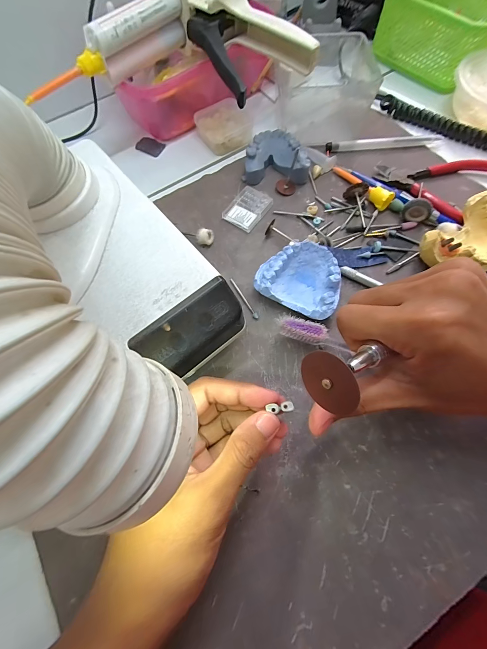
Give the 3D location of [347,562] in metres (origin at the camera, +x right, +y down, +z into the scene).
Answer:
(0.067, 0.154, 0.183)

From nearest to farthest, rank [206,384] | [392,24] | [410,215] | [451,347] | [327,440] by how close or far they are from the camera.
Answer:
[451,347]
[206,384]
[327,440]
[410,215]
[392,24]

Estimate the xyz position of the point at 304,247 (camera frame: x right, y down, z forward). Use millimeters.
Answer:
(52, -65, 240)

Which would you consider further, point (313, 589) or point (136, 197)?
point (136, 197)

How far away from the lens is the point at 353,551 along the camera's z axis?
7.31 inches

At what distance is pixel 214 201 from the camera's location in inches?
11.69

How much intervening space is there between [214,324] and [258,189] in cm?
18.1

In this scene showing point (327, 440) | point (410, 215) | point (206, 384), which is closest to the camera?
point (206, 384)

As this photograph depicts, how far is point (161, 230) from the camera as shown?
200mm

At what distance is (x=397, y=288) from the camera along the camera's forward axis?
0.16 m

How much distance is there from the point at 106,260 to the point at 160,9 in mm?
248

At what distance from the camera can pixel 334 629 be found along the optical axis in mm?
171

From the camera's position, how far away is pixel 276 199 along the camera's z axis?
0.29 meters

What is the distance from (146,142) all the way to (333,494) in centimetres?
40.1

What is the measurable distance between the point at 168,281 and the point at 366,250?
18.8cm

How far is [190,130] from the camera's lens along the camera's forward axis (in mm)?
333

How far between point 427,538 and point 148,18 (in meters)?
0.47

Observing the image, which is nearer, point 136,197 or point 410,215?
point 136,197

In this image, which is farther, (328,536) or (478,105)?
(478,105)

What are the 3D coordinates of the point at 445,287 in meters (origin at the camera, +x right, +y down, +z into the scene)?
(0.098, -0.018, 0.137)

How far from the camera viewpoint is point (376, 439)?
20.9 centimetres

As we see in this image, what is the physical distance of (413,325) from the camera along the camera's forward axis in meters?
0.14

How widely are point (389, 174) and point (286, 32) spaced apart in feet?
0.55
